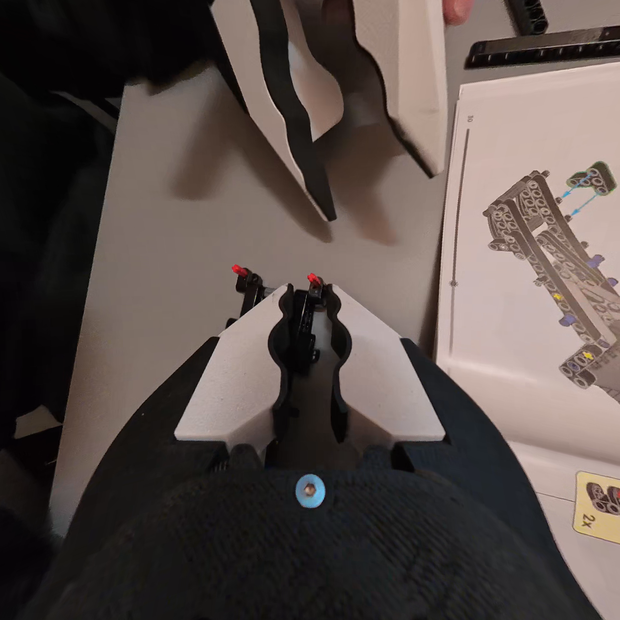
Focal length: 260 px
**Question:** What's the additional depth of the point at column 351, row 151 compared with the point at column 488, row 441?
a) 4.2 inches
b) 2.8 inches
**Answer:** a) 4.2 inches

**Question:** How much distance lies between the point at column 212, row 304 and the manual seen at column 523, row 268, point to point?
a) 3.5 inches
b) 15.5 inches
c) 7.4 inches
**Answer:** c) 7.4 inches

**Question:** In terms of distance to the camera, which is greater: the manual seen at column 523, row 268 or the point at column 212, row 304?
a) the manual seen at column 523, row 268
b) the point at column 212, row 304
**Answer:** b) the point at column 212, row 304

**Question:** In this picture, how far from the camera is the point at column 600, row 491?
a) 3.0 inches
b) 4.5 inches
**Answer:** b) 4.5 inches

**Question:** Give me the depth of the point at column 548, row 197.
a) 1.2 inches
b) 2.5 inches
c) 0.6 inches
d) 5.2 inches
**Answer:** d) 5.2 inches

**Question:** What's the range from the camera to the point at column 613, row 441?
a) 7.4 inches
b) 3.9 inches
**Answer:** b) 3.9 inches

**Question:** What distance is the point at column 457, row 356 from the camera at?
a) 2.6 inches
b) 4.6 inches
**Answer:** b) 4.6 inches

